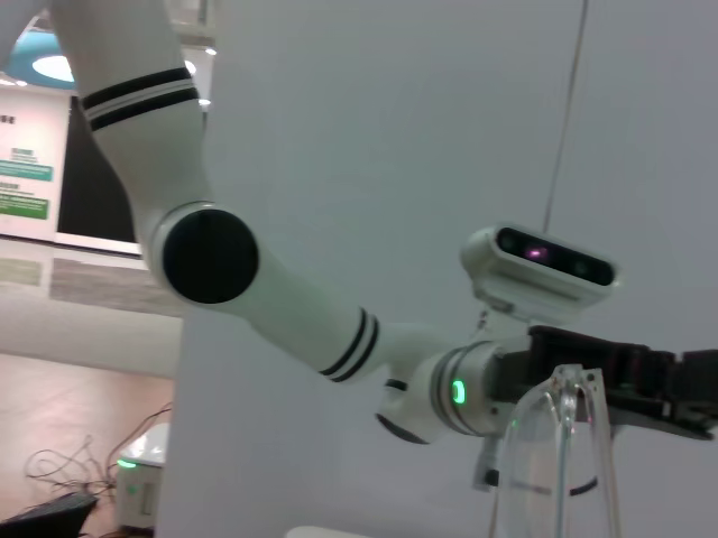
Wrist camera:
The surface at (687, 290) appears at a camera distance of 0.701 m.
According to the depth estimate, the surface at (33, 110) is 4.169 m from the camera.
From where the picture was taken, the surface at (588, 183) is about 0.706 m away.
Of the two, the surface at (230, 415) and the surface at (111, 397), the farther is the surface at (111, 397).
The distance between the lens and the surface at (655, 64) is 0.688 m.
